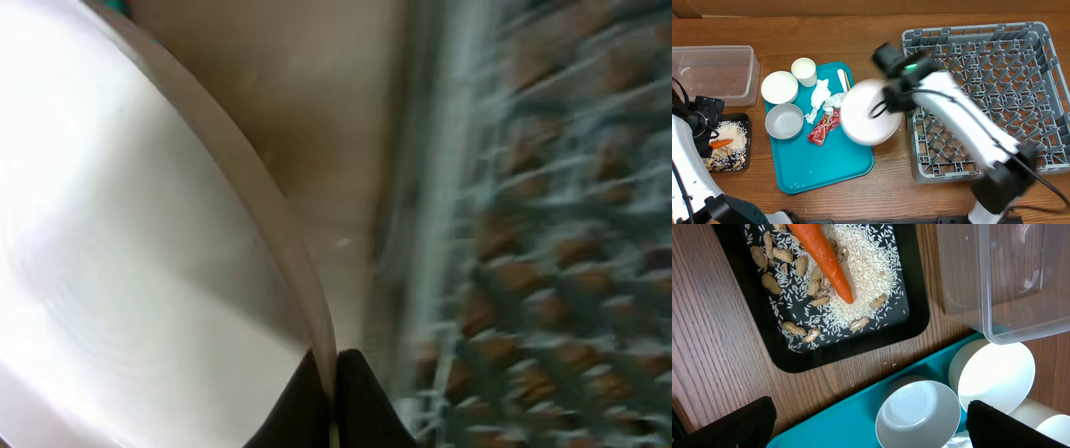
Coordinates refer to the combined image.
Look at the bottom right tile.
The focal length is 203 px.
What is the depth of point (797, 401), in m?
0.280
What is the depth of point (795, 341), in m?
0.254
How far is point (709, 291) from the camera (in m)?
0.225
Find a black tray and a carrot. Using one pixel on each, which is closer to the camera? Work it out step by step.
Black tray: pixel (917, 317), depth: about 25.9 cm
Carrot: pixel (824, 258), depth: about 20.8 cm
Compare the depths: 20.8 < 25.9
Closer to the camera: carrot
